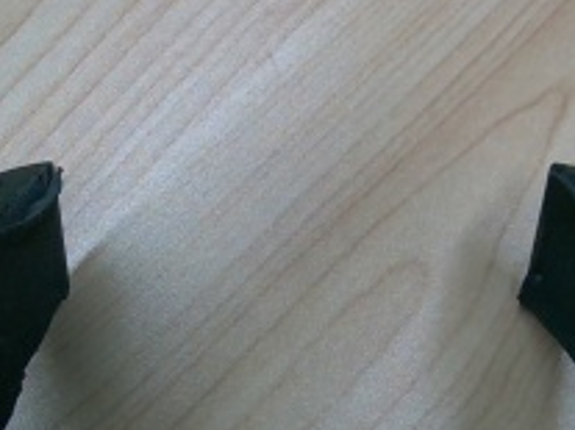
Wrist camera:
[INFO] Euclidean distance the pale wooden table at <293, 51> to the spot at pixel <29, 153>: 0.055 meters
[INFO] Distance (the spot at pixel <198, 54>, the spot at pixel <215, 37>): 0.005 meters
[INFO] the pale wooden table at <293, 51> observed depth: 0.122 meters
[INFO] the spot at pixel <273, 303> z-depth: 0.101 meters
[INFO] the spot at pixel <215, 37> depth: 0.123 meters
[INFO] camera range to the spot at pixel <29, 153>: 0.110 meters
